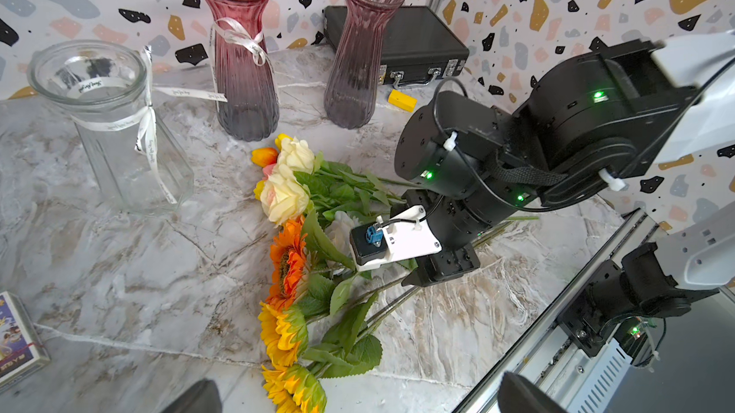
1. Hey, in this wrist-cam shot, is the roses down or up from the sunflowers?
up
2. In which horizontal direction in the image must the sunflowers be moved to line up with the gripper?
right
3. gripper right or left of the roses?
right
